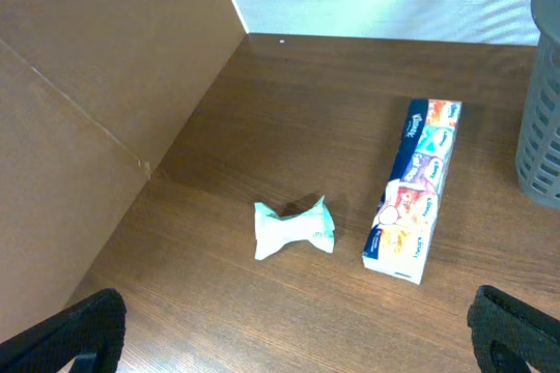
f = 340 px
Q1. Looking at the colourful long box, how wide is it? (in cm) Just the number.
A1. 6.7

